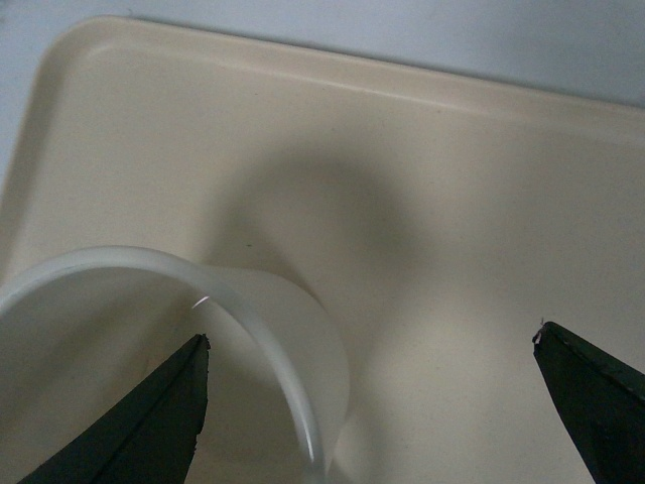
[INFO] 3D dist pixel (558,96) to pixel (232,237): 14.3cm
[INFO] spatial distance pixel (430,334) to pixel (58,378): 12.8cm
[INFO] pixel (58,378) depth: 11.5cm
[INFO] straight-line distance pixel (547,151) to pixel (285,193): 10.8cm
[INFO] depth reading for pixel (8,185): 18.7cm
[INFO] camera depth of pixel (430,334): 16.1cm
